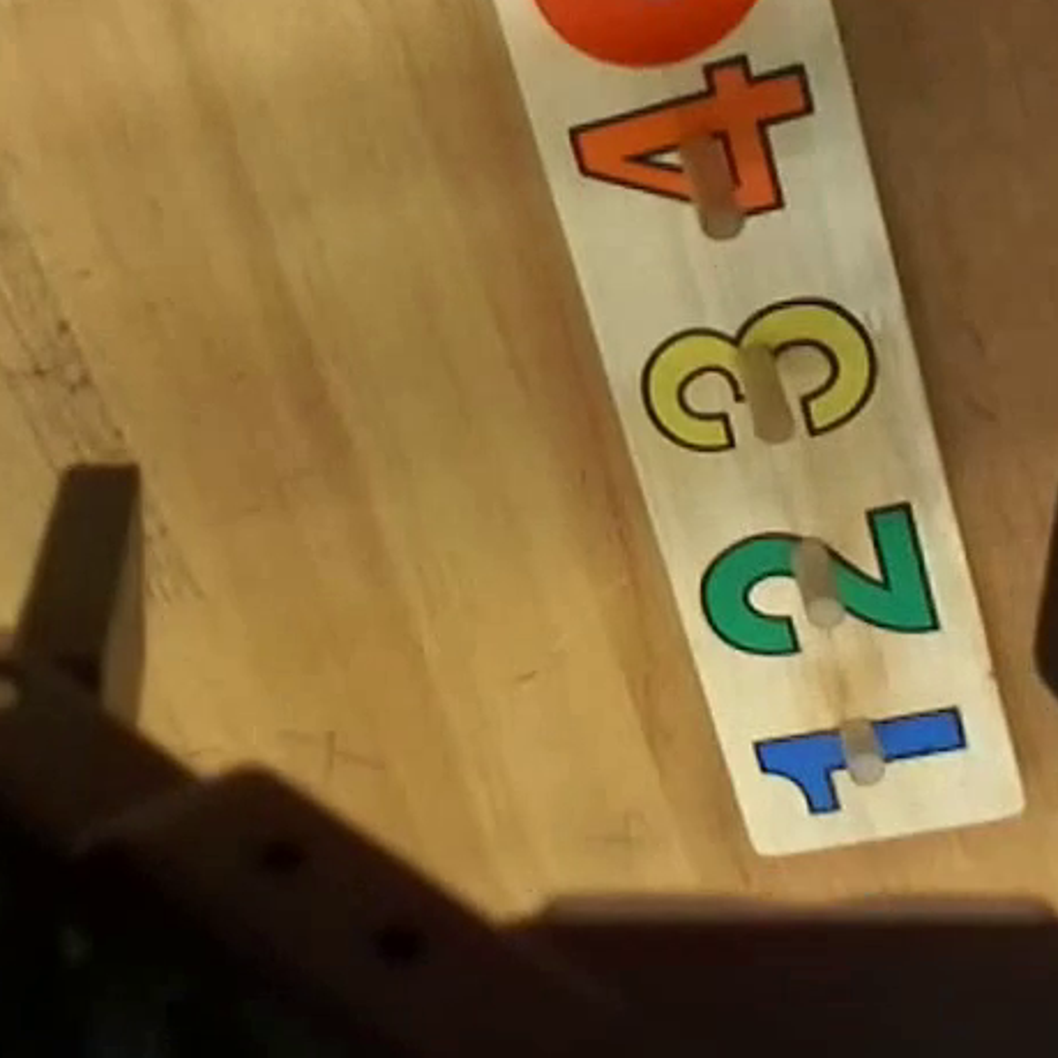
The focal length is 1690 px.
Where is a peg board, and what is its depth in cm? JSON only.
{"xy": [863, 690], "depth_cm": 33.7}
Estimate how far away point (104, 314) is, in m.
0.338
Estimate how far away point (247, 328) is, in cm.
33.4
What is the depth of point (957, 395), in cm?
31.5
